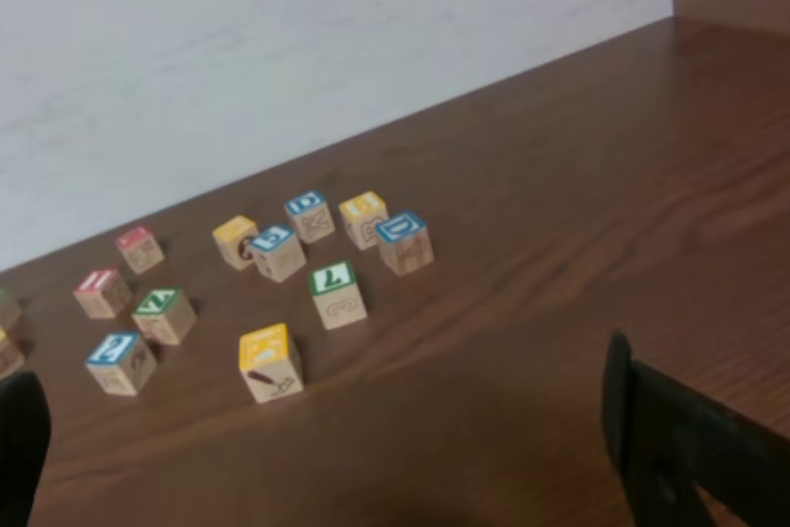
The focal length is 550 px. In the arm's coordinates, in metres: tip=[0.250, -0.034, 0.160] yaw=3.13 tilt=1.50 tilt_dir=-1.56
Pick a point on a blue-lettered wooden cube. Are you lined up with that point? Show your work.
Blue-lettered wooden cube: pixel (406, 252)
Going straight down, the gripper lands: below the image
Offset right in the image ≈ 0.019 m
Offset up in the image ≈ 0.267 m
Image right, in the arm's axes = (cos(yaw), sin(yaw)) = (cos(3.13), sin(3.13)) = (-1.000, 0.012)
Image up, in the arm's axes = (-sin(yaw), cos(yaw)) = (-0.012, -1.000)
Move = offset right × image right + offset up × image up = 0.019 × (-1.000, 0.012) + 0.267 × (-0.012, -1.000) = (-0.022, -0.267) m
New position = tip + move = (0.250, -0.034) + (-0.022, -0.267) = (0.228, -0.301) m
Distance to move = √((-0.022)² + (-0.267)²) = 0.268 m
Lined up (within 0.02 m)? 0.268 ≥ 0.02, so no
